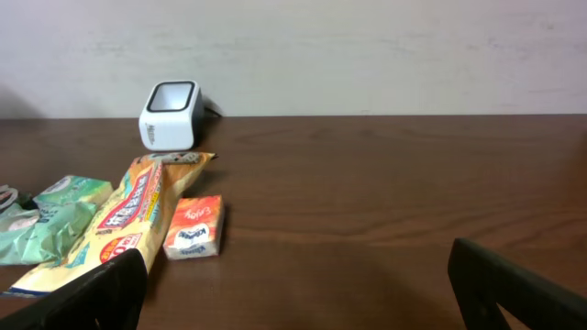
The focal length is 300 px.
To back off from the orange box at (193, 239), should the gripper slide right or left?
Options: left | right
Answer: right
Toward the orange box at (193, 239), how far does the yellow snack bag at (129, 225) need to go in each camera direction: left/right, up/down, forward/back?
Options: right: 6.5 cm, then down: 1.4 cm, then back: 0.3 cm | left: 6.5 cm, then down: 1.4 cm, then back: 0.3 cm
Answer: right: 6.5 cm, then down: 1.4 cm, then back: 0.3 cm
Name the horizontal side of the white barcode scanner, as seen in the picture, where the gripper is.
Options: left | right
Answer: right
To get the orange box at (193, 239) over to the white barcode scanner, would it have to move closer to the camera or farther from the camera?
Options: closer | farther
Answer: farther
Is the white barcode scanner down or up from the yellow snack bag at (129, 225) as it appears in the image?
Options: down | up
Answer: up
